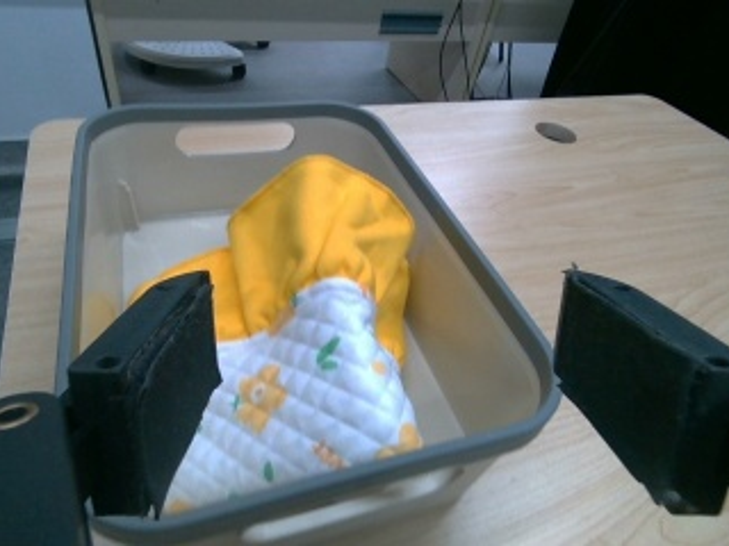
At which pixel can you see the cloth, and how far away, in inches? (Use N/A if it's out of view.) (x=317, y=242), 9.2 inches
